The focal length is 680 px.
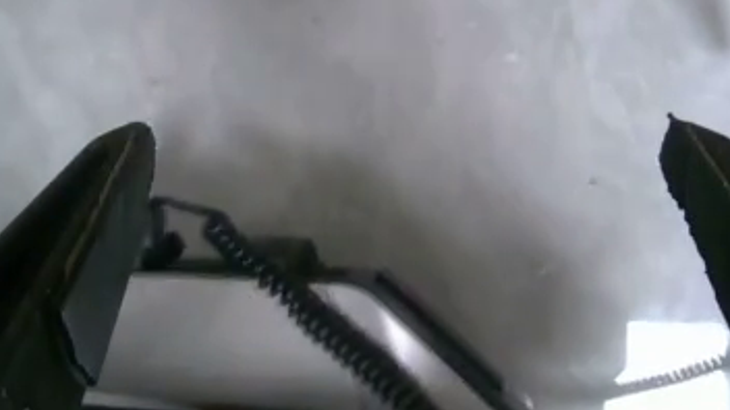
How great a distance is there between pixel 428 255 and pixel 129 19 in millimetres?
397

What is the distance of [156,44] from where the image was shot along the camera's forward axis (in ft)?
2.281

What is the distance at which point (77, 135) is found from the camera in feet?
2.381

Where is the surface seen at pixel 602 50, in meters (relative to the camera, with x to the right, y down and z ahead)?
(0.217, -0.142, 0.608)

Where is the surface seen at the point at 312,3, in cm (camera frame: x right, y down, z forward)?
(-5.2, -20.1, 65.5)

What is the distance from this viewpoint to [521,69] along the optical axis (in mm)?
624

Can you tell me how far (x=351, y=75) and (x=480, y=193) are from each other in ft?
0.557

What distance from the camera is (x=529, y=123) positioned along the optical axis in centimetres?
63.1

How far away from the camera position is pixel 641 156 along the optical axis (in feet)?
2.016

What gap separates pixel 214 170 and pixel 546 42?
0.353 metres

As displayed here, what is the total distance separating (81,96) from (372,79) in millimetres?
320

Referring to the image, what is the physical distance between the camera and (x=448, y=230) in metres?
0.663

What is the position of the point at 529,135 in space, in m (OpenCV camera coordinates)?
(0.155, -0.066, 0.633)

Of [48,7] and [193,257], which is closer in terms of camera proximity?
[193,257]

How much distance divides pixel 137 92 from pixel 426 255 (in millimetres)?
347

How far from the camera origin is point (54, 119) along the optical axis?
28.80 inches

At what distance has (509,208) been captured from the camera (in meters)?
0.647

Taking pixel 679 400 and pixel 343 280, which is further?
pixel 679 400

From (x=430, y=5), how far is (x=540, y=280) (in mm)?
284

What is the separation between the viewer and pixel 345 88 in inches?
25.98
